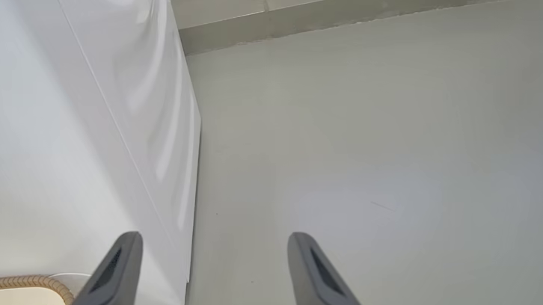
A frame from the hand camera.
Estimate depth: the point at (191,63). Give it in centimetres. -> ~104.6 cm
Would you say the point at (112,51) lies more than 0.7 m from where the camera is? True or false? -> False
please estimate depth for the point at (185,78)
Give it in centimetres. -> ~68.6 cm
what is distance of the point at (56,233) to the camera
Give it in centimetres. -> ~32.0 cm
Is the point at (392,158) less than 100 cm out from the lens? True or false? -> True
